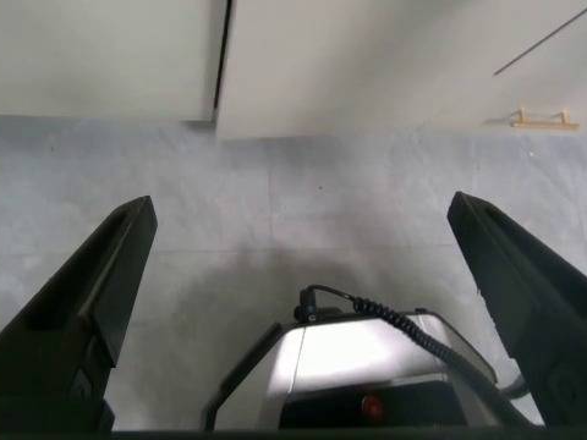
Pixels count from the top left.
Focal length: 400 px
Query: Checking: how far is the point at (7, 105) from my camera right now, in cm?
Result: approx. 56cm
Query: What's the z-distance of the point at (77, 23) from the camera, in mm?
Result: approx. 420mm
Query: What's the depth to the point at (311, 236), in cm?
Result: approx. 81cm
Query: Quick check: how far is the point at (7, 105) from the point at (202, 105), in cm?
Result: approx. 28cm
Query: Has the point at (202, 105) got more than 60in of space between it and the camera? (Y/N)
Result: N
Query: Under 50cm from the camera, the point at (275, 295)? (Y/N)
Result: N
